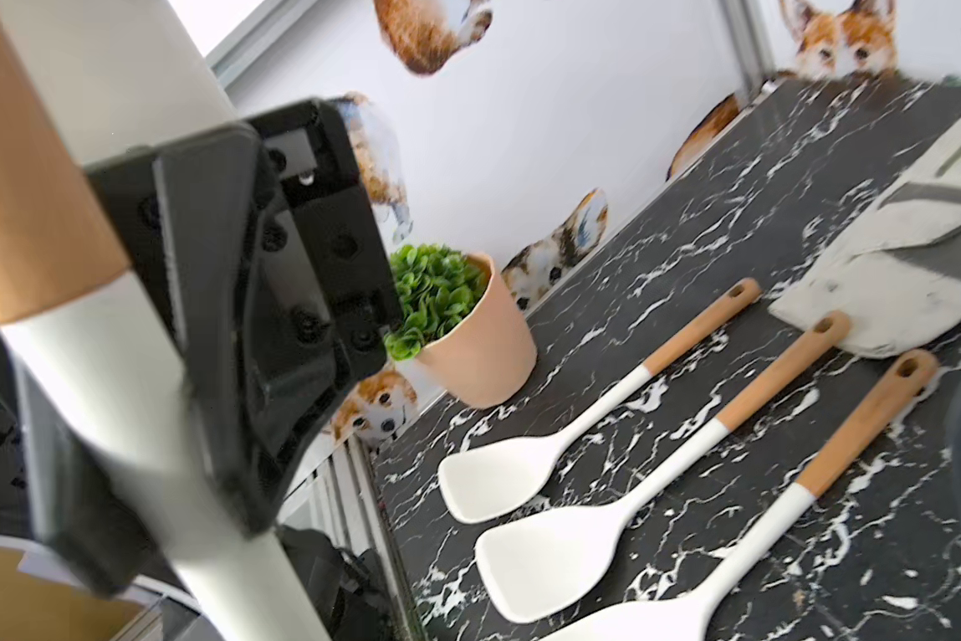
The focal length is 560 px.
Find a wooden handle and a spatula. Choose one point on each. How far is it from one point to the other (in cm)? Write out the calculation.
Wooden handle: pixel (915, 366), depth ≈ 39.5 cm
Spatula: pixel (653, 630), depth ≈ 38.2 cm
Difference in the image plane ≈ 25.3 cm
Depth difference = 39.5 - 38.2 = 1.3 cm
Straight-line distance = √(difference in the image plane² + depth difference²) = √(25.3² + 1.3²) = 25.3 cm
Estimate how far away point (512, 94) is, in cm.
68.0
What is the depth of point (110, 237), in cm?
7.3
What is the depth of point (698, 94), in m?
0.751
